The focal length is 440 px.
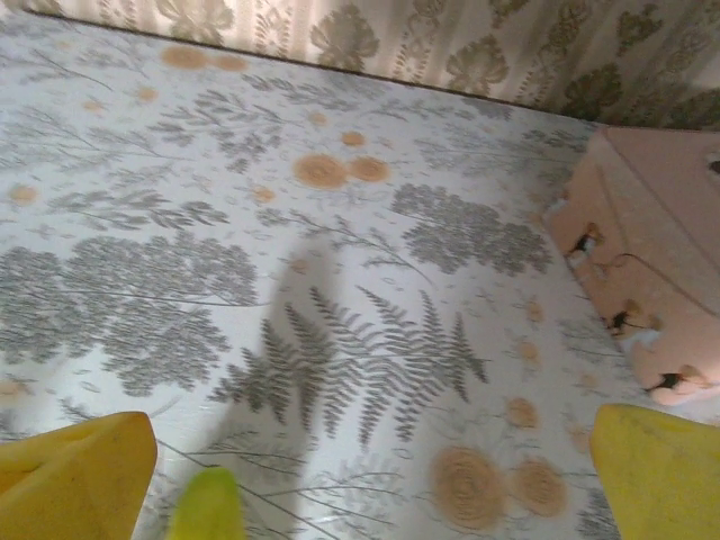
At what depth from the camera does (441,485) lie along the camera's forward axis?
0.220 m

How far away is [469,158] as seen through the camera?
1.309 feet

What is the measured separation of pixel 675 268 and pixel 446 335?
141 millimetres

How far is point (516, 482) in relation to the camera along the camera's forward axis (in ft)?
0.753

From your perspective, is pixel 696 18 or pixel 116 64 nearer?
pixel 116 64

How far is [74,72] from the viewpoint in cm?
35.2

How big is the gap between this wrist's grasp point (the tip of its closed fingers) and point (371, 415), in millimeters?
148

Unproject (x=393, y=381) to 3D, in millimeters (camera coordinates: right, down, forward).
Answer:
(17, 63, 249)

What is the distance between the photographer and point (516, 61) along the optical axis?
0.457 meters

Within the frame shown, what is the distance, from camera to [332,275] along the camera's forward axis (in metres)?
0.285

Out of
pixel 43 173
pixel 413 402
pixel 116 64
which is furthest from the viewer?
pixel 116 64

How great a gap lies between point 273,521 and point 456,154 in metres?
0.323

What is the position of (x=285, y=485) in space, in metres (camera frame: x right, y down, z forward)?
(-0.037, 0.101, 0.205)

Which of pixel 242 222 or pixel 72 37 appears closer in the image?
pixel 242 222

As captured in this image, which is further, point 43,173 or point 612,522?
point 43,173

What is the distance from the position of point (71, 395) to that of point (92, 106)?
9.22 inches

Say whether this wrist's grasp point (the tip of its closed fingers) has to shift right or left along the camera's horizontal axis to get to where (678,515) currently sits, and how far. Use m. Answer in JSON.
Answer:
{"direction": "right", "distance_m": 0.049}

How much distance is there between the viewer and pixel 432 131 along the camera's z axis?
1.355 ft

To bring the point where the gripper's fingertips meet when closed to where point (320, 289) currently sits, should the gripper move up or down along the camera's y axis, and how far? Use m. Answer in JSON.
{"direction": "up", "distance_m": 0.022}

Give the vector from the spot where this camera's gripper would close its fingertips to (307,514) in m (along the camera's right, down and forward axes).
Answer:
(-0.028, 0.078, 0.106)

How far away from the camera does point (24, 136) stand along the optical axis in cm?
30.0

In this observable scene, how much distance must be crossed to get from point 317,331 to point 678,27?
48.0 cm

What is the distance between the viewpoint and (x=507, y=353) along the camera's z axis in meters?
0.278

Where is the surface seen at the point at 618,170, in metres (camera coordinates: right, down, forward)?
(0.170, -0.067, 0.291)

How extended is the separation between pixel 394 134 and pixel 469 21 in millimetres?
144

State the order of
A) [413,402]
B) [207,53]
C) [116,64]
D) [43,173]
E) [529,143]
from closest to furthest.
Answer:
[413,402] < [43,173] < [116,64] < [207,53] < [529,143]

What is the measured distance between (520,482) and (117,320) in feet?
0.763
